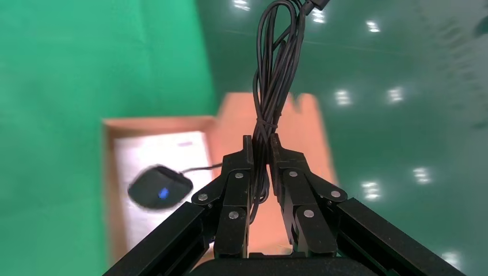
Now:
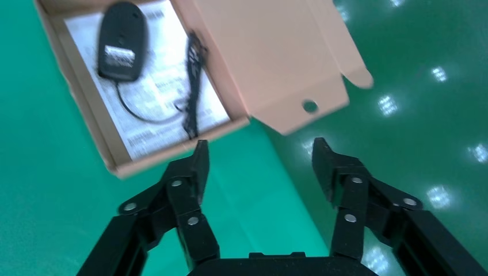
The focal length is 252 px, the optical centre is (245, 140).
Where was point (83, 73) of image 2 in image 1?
[117, 188]
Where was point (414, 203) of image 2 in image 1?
on the gripper
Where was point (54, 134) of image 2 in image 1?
[76, 238]
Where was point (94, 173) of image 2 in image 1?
out of view
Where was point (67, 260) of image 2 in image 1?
out of view
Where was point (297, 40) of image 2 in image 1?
hidden
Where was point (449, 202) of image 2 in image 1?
out of view
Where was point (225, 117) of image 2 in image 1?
hidden
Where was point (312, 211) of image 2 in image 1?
out of view
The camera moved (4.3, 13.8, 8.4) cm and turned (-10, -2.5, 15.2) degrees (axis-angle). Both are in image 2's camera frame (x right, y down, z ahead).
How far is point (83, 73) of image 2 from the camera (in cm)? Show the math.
Same point in image 1: (117, 188)
Lens distortion: small
With the camera's turn undone = (117, 188) rotated by (10, 2.5, -15.2) degrees = (144, 172)
Shift in y = 172 − 73 = 99 px
Pixels from centre = 172 − 140 = 32 px
Depth = (focal length × move down − pixels from centre × move ahead) / shift = (252 × 13.8 − 32 × 8.4) / 99 = (3477.6 − 268.8) / 99 = 3208.8 / 99 = 32.4 cm
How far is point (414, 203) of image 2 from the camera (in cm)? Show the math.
Same point in image 1: it moves with the camera, so can't triangulate
Depth ≈ 9.9 cm
